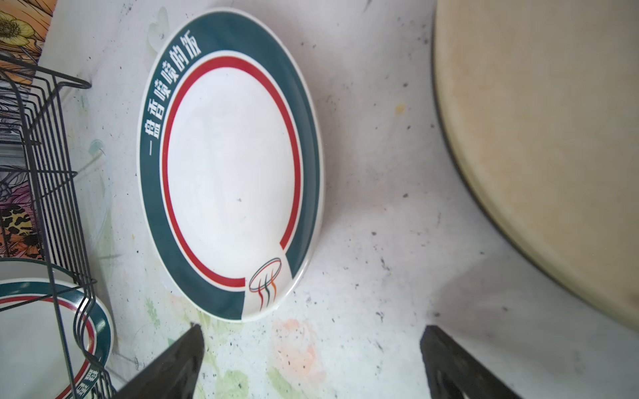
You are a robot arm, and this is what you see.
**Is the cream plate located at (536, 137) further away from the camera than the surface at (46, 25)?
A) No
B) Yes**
A)

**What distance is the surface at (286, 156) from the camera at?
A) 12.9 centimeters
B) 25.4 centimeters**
A)

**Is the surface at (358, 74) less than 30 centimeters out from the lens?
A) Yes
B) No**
A)

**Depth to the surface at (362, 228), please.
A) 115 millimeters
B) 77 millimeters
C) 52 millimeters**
A)

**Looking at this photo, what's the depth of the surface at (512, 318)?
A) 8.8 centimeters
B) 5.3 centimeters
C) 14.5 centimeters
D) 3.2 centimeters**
A)

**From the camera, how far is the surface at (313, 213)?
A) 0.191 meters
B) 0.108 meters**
B)

